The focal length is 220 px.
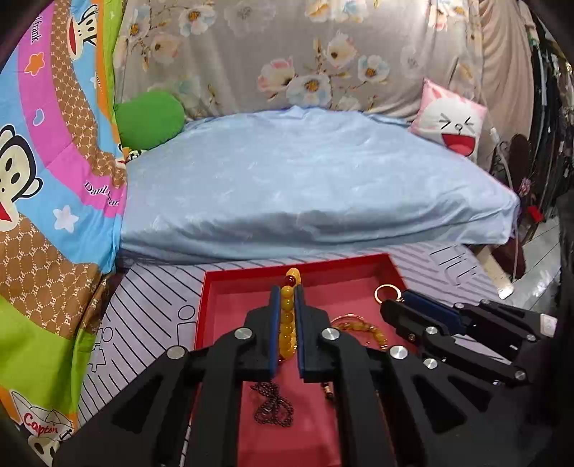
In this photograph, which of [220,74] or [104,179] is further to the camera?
[220,74]

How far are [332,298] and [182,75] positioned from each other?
1.071 meters

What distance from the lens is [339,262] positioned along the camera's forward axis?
273 mm

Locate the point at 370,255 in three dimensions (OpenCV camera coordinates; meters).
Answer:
(0.109, 0.028, 0.273)

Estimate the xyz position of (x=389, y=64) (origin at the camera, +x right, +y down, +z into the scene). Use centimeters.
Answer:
(51.0, -84.1, 76.5)

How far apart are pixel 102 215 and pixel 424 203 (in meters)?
0.699

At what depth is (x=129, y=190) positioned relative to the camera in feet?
1.503

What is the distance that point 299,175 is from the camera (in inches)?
18.78

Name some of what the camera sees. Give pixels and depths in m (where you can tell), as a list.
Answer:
- red tray [215, 287]: 0.274 m
- yellow bead bracelet [286, 323]
- dark chain [274, 410]
- blue pillow [305, 187]: 0.438 m

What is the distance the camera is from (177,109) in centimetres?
81.1

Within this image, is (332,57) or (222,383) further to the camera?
(332,57)

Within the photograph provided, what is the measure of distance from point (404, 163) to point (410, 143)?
0.907ft

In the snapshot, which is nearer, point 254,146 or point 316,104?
point 254,146

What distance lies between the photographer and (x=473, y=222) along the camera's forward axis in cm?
42.3

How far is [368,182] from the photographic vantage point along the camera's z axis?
1.506 ft

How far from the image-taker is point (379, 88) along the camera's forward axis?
2.889ft

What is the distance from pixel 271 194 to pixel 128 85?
0.922 meters

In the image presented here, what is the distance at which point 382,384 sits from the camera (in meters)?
0.061
